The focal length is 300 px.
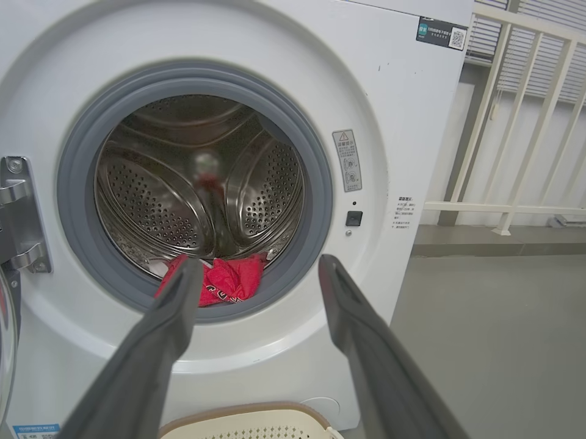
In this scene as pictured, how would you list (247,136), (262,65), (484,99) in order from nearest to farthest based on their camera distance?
1. (262,65)
2. (247,136)
3. (484,99)

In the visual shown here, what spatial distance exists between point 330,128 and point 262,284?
9.52 inches

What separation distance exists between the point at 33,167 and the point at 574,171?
2.411 m

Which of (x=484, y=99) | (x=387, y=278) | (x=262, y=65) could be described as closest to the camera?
(x=262, y=65)

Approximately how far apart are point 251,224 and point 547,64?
5.536ft

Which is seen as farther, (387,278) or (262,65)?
(387,278)

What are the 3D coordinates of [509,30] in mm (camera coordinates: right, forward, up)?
(934, 1346, 821)

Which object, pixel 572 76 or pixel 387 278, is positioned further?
pixel 572 76

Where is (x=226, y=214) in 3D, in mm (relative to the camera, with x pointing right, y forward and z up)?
(-166, 742, 12)

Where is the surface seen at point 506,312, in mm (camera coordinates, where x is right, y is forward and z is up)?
(784, 1117, -343)

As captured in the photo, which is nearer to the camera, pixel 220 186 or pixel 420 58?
pixel 420 58

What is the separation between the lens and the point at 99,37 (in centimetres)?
28.3

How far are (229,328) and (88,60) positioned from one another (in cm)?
38.0

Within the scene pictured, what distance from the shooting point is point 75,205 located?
326 mm

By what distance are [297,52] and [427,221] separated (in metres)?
1.662

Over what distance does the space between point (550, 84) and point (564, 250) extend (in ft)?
2.885

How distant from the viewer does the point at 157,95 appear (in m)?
0.314

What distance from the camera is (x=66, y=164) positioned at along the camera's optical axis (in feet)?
1.015

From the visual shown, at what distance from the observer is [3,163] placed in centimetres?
28.9

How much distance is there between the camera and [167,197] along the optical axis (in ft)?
2.333

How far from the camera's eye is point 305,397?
0.510 meters

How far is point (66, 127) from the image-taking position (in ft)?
0.987

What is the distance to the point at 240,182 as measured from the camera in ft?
2.366
